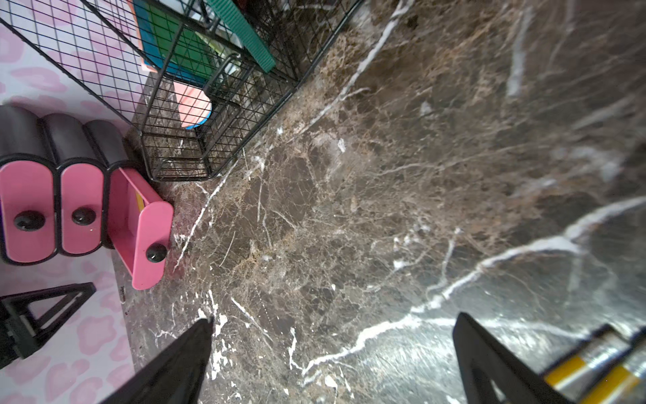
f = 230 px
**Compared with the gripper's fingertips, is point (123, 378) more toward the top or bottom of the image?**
bottom

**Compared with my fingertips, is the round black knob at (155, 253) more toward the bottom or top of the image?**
top

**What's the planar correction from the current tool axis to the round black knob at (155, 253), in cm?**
29 cm to the left, 16 cm down

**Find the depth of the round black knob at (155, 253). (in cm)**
approx. 39 cm

